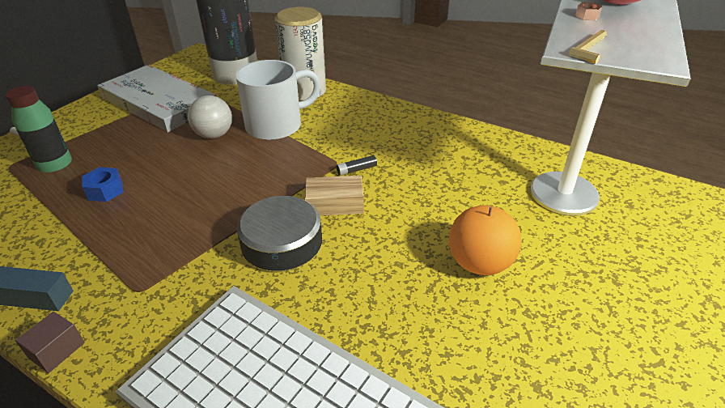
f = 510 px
The block at (336, 194) lies at roughly 56.4 centimetres from the camera.
Taking depth into account, the ball at (209, 116) and the surface at (158, 316) are 28.5 centimetres apart.
The depth at the ball at (209, 116) is 65.9 centimetres.
The nut at (102, 184) is at a depth of 58.9 centimetres.
Seen from the camera, the surface at (646, 192) lies at a depth of 60.5 centimetres.
The mug at (273, 100) sits 66.0 centimetres from the camera.
